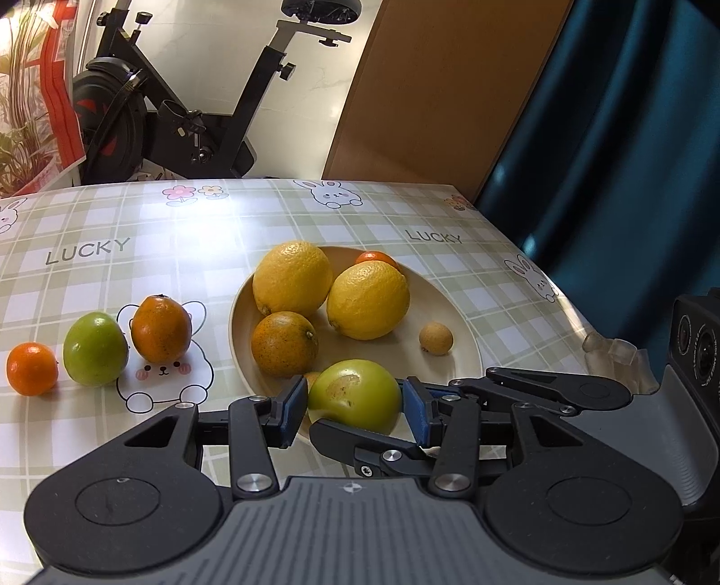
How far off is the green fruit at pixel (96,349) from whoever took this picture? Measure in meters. 0.153 m
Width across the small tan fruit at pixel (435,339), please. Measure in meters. 0.030 m
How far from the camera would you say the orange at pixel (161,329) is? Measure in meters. 0.179 m
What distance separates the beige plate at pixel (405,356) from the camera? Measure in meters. 0.266 m
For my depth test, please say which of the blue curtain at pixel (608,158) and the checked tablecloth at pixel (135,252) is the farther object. the blue curtain
